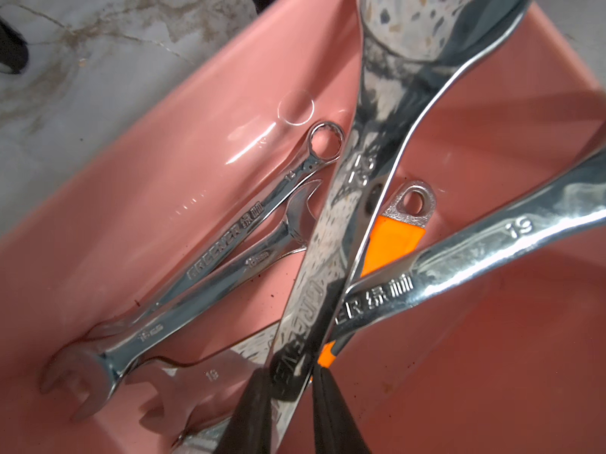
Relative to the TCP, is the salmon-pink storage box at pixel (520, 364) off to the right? yes
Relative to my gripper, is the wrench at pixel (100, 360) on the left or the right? Left.
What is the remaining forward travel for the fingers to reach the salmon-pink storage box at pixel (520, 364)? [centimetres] 1.3 centimetres ahead.
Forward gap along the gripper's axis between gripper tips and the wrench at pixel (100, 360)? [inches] About 0.8 inches.
